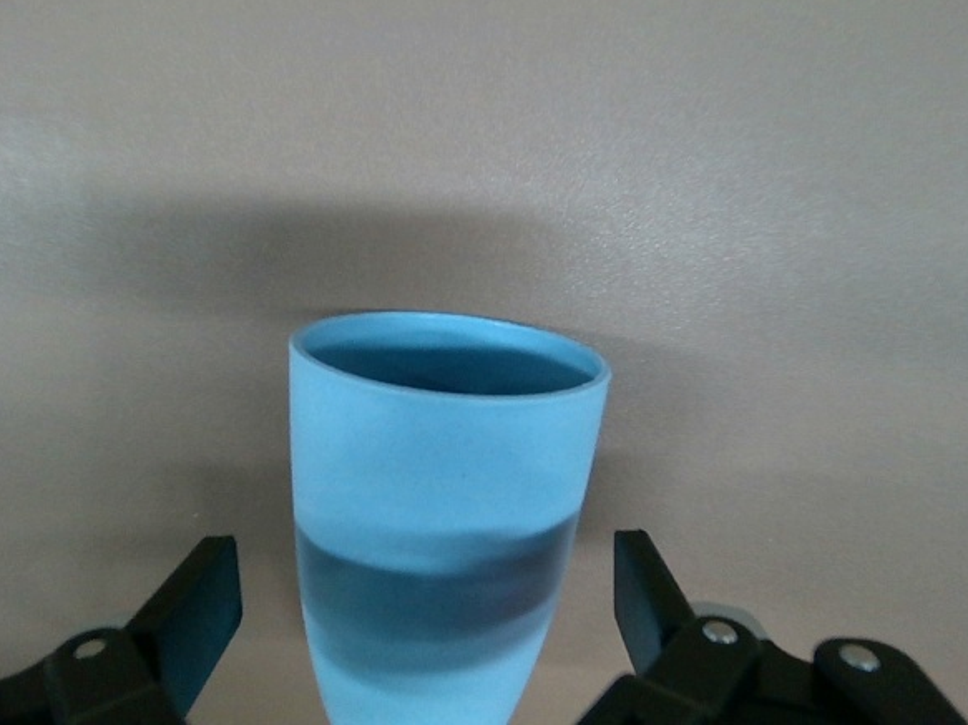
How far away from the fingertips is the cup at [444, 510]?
1.3 in
